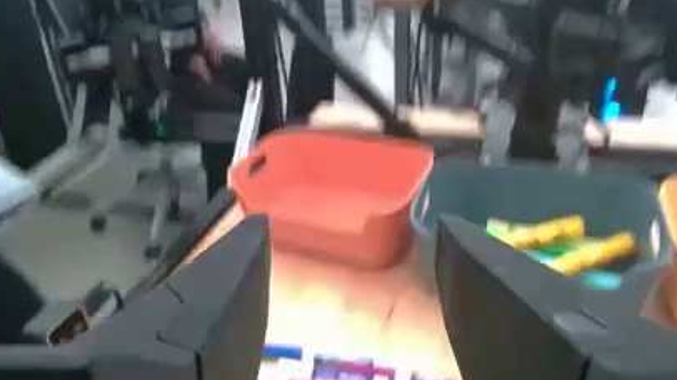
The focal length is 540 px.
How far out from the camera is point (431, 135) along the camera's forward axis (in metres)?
0.835

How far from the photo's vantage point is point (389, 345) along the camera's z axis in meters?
0.494

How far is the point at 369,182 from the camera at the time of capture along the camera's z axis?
0.740m

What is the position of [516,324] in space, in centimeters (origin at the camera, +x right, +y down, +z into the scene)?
(2.4, 1.8, 7.6)

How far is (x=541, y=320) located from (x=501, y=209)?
55.4 cm

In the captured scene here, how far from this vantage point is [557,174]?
1.844 feet

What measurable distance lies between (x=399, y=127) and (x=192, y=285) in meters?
0.807

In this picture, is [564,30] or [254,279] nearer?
[254,279]

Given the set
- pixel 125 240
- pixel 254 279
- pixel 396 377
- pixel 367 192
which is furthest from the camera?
pixel 125 240

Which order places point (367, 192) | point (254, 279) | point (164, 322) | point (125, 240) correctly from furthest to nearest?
point (125, 240)
point (367, 192)
point (254, 279)
point (164, 322)

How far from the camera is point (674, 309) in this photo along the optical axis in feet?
1.651

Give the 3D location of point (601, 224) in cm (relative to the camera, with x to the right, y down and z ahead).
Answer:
(25.9, 3.3, 55.6)

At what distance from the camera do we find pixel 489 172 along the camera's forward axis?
0.592 metres

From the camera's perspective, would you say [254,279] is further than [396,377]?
No

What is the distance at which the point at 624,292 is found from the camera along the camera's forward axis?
0.451 meters

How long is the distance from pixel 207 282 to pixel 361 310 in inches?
18.66

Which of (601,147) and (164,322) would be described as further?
(601,147)

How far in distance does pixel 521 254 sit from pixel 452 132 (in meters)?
0.758

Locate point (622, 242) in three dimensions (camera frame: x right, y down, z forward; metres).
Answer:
(0.272, 0.050, 0.540)

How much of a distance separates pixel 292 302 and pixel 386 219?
12.6 cm

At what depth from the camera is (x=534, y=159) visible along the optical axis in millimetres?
680

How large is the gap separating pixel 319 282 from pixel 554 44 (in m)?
0.351

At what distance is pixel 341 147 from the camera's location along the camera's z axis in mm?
749
